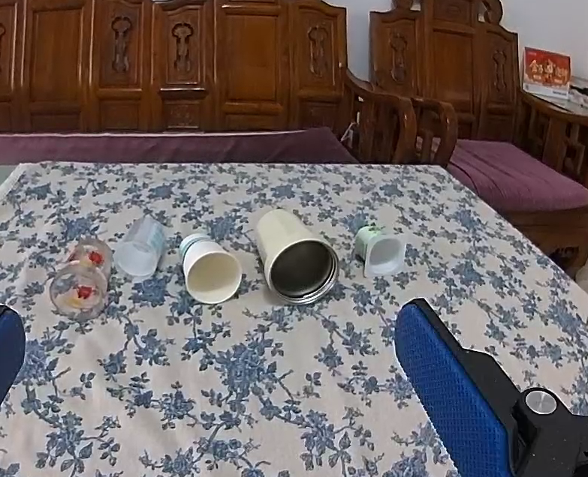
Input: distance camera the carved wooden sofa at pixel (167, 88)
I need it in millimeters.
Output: roughly 1502 millimeters
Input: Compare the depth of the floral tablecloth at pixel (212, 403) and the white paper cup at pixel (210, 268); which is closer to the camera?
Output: the floral tablecloth
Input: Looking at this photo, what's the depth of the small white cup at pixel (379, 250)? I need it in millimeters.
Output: roughly 656 millimeters
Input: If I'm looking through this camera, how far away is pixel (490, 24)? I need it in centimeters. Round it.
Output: roughly 167 centimeters
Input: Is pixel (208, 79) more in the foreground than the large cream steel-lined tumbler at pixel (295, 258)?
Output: no
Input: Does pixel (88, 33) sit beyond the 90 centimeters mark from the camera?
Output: yes
